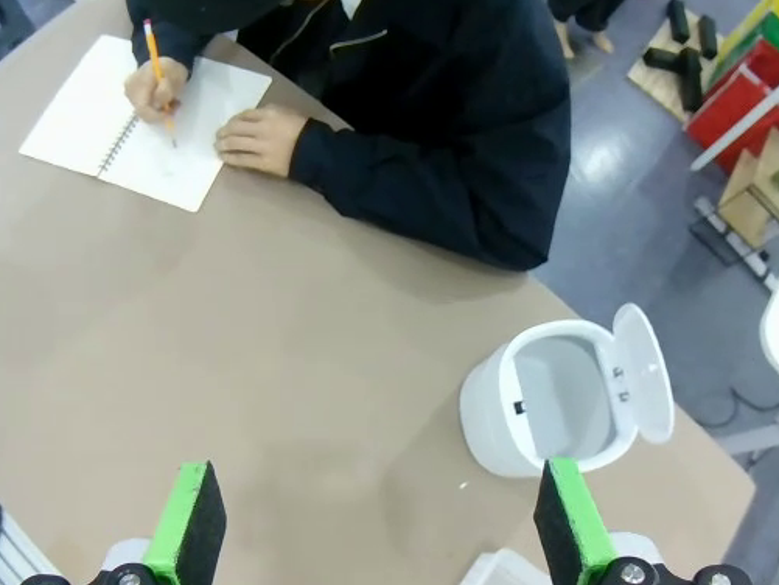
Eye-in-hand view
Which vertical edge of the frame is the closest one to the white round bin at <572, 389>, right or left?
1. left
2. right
2
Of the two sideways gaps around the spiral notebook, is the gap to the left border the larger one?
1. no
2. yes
1
